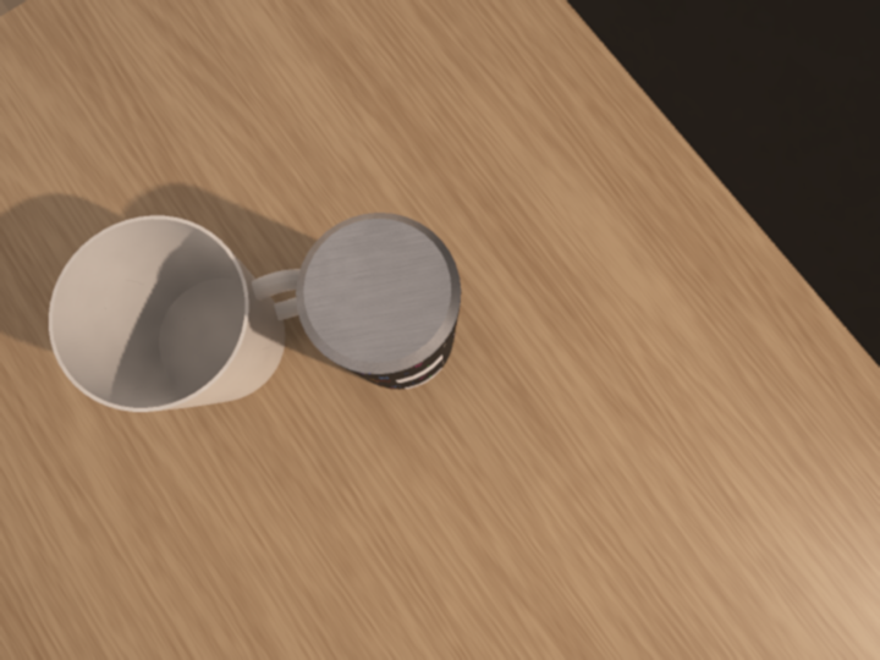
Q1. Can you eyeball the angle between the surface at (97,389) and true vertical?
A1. 4°.

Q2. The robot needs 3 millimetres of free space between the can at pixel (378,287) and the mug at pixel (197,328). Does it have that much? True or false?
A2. True.

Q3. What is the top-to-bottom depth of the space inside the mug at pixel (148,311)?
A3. 85 millimetres.

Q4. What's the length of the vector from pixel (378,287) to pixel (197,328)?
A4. 169 millimetres.

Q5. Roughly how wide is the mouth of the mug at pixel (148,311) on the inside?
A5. 87 millimetres.

